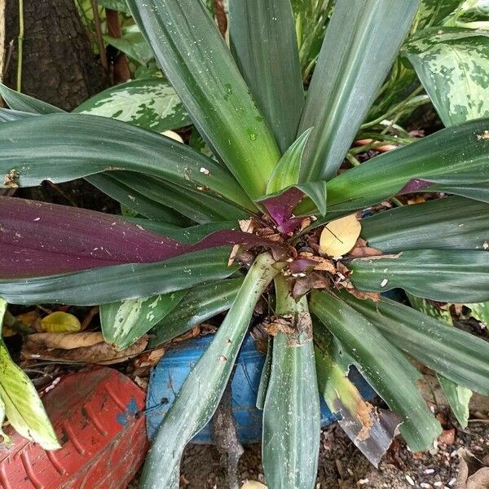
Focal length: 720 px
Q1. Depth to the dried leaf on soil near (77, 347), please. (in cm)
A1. It's about 76.6 cm away.

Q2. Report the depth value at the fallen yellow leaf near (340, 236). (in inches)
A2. It's roughly 28.2 in from the lens.

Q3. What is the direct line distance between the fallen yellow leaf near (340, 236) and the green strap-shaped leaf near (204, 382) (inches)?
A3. roughly 7.6 in

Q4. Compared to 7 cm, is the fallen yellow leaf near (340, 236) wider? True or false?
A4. False

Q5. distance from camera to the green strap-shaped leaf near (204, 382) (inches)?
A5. About 26.7 in.

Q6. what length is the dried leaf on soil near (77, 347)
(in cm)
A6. around 12.6 cm

